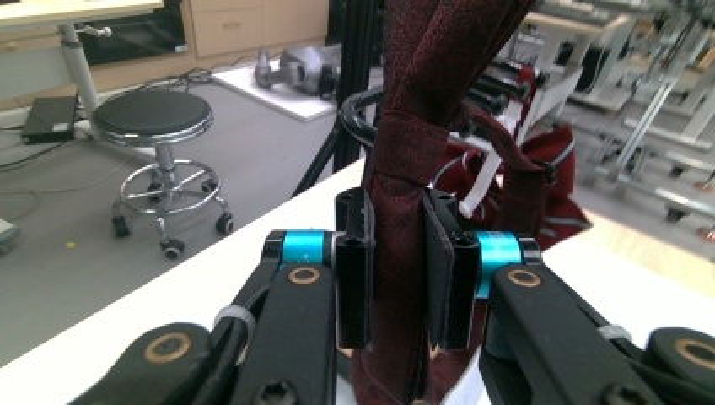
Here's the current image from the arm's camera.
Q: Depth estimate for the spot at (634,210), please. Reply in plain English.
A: That's 1.7 m.
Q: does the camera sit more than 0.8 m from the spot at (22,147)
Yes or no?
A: Yes
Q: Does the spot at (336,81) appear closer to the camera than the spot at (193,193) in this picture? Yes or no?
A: No
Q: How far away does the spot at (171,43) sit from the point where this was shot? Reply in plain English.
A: 2.3 m, roughly.
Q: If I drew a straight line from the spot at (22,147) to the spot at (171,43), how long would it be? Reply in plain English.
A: Looks like 1.1 m.
